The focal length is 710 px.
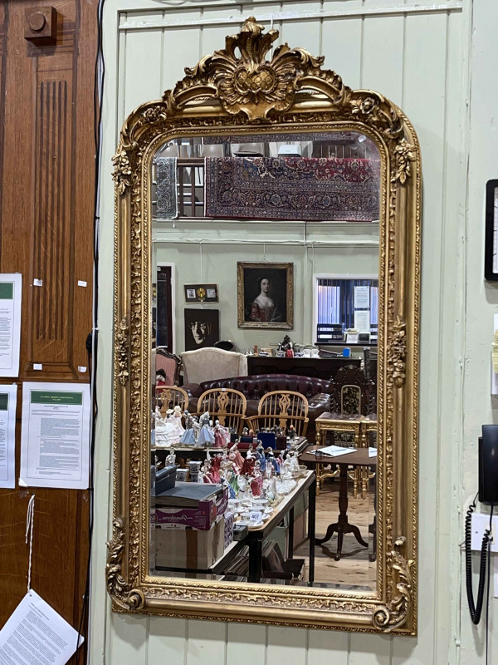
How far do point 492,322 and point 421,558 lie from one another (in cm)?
66

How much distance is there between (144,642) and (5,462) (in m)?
0.68

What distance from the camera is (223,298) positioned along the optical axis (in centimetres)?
197

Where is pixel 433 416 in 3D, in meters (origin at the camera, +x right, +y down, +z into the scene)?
(0.50, 0.23, 1.91)

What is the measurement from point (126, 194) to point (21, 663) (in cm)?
144

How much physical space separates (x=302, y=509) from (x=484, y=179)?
100 cm

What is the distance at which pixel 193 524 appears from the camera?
6.61 ft

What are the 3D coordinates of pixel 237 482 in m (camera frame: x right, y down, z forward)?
(-0.03, 0.43, 2.03)

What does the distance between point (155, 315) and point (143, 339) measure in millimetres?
78

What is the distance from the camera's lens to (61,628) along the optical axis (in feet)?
6.97

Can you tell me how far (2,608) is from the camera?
7.16 ft

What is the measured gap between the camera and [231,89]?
6.39ft

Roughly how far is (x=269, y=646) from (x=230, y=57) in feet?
5.39

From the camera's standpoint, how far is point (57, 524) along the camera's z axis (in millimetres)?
2135

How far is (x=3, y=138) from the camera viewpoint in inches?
85.4

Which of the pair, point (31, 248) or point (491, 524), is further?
point (31, 248)

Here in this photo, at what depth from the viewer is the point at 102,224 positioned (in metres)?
2.10

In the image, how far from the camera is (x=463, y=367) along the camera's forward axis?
1.85 meters

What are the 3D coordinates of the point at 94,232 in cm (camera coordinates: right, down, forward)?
(-46, -30, 210)

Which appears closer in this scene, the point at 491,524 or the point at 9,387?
the point at 491,524

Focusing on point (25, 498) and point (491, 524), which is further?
point (25, 498)
